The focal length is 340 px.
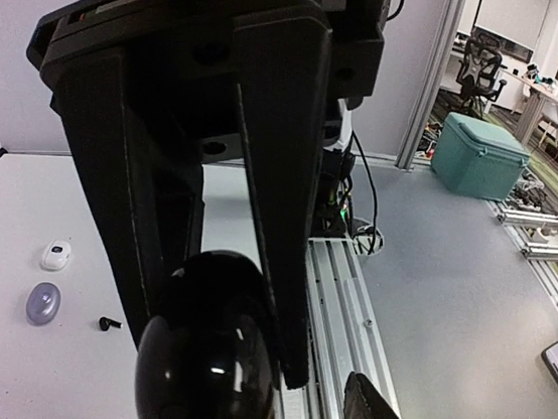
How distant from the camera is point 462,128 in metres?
0.731

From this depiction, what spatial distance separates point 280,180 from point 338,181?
0.531 m

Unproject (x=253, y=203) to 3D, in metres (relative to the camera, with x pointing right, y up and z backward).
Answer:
(-0.005, 0.001, -0.064)

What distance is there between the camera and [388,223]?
65.1cm

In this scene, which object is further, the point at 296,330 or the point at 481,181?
the point at 481,181

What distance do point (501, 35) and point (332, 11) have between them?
6084mm

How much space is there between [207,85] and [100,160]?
35 millimetres

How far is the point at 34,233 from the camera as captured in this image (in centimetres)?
49.9

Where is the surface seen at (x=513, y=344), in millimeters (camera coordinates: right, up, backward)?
(388, -223, -445)

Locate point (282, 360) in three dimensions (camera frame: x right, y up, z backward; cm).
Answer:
(0.1, -3.0, -6.4)

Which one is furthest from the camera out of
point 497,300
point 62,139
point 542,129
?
point 542,129

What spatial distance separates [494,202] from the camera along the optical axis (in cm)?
78.6

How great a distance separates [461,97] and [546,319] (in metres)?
4.303

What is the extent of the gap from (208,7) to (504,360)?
58.5 cm

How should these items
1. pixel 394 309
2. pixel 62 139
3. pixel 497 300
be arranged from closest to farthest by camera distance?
1. pixel 394 309
2. pixel 497 300
3. pixel 62 139

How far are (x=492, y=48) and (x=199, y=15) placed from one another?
4.896m

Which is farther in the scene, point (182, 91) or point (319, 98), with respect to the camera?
point (182, 91)

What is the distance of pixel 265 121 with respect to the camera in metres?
0.062

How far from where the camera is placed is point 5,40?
0.534m

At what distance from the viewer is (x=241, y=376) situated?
51mm

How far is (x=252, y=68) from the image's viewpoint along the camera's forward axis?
0.061m

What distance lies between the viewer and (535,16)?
3941mm
